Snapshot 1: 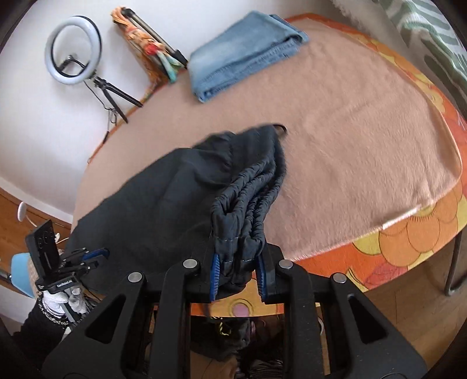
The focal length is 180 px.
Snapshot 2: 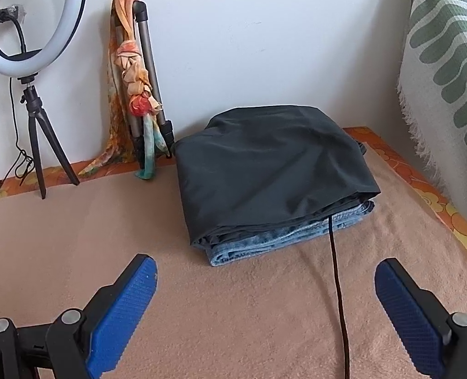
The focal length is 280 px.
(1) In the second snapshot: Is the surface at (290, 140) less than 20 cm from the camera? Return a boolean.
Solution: false
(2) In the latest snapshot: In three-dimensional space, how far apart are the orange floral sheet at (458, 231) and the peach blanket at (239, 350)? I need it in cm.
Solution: 35.6
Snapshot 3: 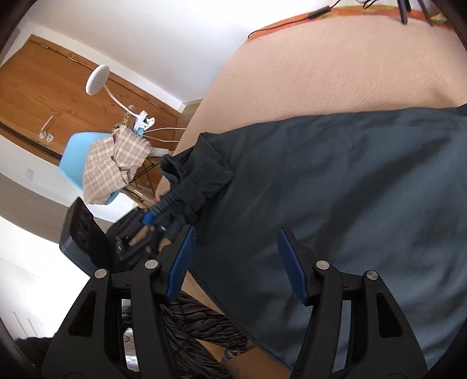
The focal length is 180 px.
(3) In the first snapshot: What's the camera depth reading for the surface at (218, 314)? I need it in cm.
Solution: 14.3
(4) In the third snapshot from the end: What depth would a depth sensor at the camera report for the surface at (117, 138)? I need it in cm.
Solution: 51.0
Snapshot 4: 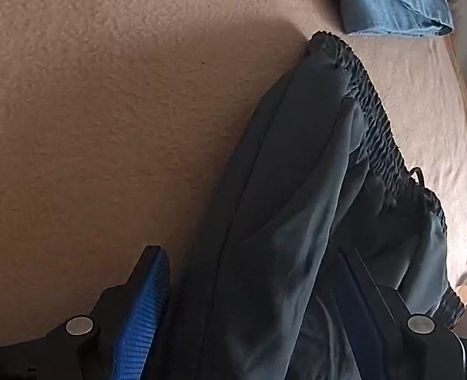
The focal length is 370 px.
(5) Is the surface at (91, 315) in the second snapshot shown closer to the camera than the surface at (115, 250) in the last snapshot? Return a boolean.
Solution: true
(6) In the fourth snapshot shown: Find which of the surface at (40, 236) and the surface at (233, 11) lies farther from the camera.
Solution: surface at (233, 11)
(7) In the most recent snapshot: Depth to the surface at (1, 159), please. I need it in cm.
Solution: 10.2
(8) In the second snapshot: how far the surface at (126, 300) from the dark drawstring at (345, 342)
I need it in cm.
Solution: 23.9
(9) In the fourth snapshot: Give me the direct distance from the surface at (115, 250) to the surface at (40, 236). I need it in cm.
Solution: 2.8
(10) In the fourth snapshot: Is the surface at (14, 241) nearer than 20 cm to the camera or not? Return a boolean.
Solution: true
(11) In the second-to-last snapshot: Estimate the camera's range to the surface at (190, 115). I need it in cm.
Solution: 145.7
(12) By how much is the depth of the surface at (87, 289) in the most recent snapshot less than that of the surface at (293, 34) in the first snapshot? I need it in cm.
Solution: 10.9
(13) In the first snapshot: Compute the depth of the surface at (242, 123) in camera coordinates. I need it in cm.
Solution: 24.0
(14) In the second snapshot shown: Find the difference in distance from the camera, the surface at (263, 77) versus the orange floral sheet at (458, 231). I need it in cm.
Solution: 20.1
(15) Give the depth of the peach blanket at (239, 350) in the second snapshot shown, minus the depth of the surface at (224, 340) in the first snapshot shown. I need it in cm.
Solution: -10.7
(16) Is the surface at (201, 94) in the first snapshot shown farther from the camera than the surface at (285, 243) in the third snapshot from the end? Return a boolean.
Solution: false
